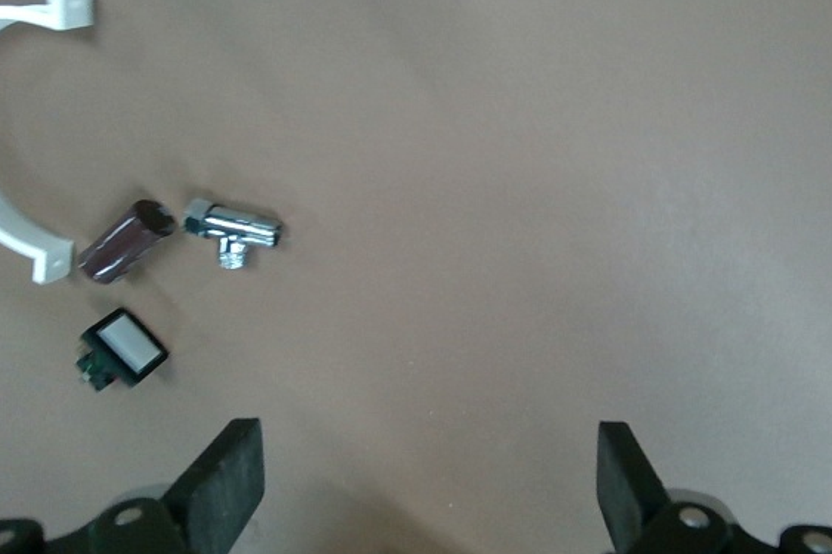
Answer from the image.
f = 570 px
To line the gripper up with the dark cylinder, it should move 19.5 cm to the left and 5.4 cm up.
In the plane perpendicular to the gripper's axis, the tool must move to align with the metal fitting by 13.4 cm to the left and 4.8 cm up.
In the gripper's forward direction, the gap from the tips to the metal fitting measures 20.6 cm.
The dark cylinder is at a depth of 36.6 cm.
